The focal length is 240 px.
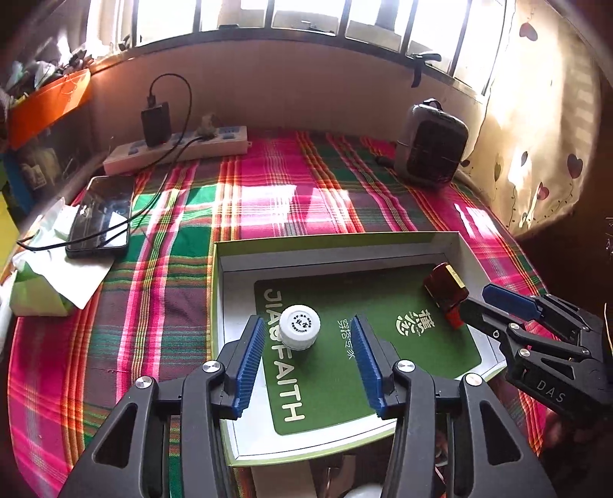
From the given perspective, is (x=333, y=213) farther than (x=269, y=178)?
No

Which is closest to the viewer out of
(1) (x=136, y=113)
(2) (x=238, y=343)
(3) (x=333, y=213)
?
(2) (x=238, y=343)

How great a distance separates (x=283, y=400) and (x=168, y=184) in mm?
289

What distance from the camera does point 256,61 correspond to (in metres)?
0.32

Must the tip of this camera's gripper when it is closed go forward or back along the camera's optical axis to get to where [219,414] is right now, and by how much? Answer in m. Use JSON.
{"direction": "back", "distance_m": 0.067}

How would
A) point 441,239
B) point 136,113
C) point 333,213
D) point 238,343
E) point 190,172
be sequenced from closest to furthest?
point 238,343
point 441,239
point 333,213
point 190,172
point 136,113

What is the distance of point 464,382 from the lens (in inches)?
2.45

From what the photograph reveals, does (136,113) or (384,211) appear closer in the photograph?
(384,211)

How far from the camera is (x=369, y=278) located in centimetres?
20.7

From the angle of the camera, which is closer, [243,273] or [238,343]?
[238,343]

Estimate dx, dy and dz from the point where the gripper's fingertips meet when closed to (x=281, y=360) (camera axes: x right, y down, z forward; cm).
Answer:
(-1.6, 3.4, 2.0)

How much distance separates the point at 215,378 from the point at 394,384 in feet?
0.21

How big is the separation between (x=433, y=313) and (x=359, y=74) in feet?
1.50

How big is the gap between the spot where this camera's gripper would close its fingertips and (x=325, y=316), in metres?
0.05

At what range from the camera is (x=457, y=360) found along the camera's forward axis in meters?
0.16

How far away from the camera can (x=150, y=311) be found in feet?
0.52

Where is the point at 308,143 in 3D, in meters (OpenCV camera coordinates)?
(0.004, -0.213, 0.395)

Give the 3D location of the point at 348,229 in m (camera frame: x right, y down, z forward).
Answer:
(0.046, -0.033, 0.250)

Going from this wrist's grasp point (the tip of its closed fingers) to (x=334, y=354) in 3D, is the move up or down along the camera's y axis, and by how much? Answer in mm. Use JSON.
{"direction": "down", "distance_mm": 32}

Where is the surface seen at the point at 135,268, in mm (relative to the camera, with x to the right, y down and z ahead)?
(-159, 8, 179)

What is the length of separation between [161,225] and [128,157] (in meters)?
0.19

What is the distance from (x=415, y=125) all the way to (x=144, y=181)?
410 mm

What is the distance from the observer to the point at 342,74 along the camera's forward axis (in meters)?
0.36

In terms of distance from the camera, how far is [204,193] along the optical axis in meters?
0.26

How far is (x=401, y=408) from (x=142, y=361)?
0.550ft

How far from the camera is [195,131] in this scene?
1.076ft

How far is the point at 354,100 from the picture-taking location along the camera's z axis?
0.40 m
